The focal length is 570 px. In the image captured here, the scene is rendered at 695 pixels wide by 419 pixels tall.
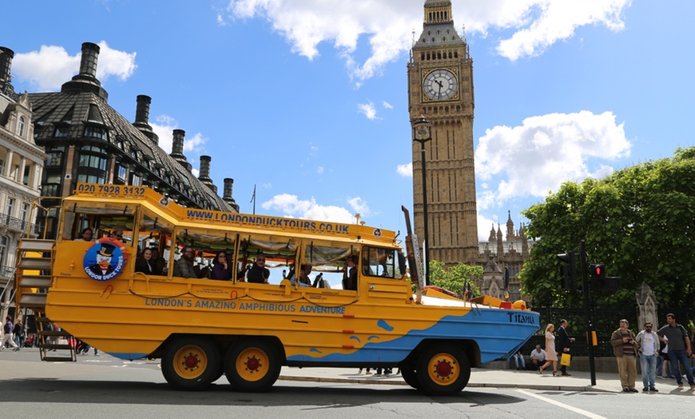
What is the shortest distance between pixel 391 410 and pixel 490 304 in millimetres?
4055

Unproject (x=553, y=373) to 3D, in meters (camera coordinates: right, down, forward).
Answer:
(6.56, 5.21, 18.09)

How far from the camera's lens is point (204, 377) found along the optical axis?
9.91 meters

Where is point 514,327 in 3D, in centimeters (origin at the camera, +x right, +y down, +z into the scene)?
(324, 228, 1098)

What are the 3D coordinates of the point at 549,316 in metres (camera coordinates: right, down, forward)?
(7.35, 3.89, 20.67)

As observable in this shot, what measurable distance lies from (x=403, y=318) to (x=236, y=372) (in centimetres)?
316

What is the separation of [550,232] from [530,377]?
11.4 meters

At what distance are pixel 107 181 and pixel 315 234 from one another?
47.5 m

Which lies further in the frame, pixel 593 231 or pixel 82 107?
pixel 82 107

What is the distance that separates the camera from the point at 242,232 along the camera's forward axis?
1059 cm

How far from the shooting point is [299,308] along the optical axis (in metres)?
10.3

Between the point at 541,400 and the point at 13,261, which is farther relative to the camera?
the point at 13,261

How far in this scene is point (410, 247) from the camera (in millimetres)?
11055

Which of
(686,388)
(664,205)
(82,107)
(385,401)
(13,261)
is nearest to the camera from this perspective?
(385,401)

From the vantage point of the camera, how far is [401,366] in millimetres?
11195

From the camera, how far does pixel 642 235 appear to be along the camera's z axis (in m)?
24.2

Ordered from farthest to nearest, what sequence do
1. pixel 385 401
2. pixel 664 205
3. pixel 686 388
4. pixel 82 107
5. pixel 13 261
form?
pixel 82 107 > pixel 13 261 > pixel 664 205 > pixel 686 388 > pixel 385 401

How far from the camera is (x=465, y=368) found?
34.7 ft

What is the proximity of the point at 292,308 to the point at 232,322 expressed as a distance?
110 centimetres

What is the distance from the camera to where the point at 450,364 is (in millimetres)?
10570

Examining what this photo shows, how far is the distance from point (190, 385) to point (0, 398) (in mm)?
2834

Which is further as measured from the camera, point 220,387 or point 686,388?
point 686,388

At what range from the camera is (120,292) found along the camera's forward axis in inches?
388
